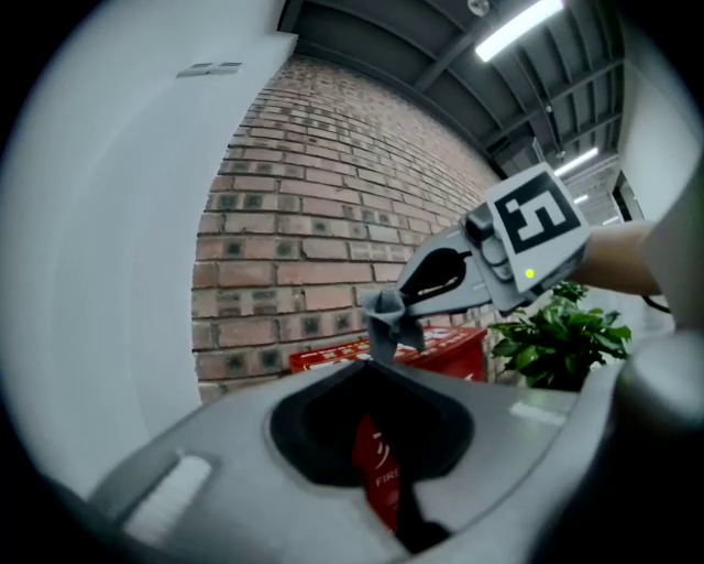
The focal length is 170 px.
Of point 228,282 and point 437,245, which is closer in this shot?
point 437,245

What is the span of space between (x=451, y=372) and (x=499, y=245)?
0.708 feet

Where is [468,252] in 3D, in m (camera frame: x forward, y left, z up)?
(0.149, -0.110, 0.027)

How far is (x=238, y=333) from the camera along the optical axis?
0.275m

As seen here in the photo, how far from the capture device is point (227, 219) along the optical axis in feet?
1.001

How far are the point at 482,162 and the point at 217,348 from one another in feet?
9.788

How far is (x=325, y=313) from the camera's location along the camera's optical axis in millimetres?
365

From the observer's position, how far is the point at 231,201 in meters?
0.315

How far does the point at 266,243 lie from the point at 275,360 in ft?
0.818

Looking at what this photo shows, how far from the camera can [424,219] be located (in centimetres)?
61.1

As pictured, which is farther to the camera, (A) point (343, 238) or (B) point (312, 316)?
(A) point (343, 238)

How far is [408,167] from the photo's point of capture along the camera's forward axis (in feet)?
2.197

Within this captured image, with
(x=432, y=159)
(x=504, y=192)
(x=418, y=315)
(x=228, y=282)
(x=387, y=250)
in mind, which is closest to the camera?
(x=504, y=192)

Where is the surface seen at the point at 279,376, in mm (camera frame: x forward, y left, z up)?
(289, 160, -195)

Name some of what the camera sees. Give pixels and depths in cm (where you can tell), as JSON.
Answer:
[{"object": "box", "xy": [441, 343], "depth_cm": 26.4}, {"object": "green plant", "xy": [561, 340]}]

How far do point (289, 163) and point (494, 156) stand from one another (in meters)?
3.219

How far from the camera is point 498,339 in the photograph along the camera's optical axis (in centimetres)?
71.0

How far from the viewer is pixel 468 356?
0.257m
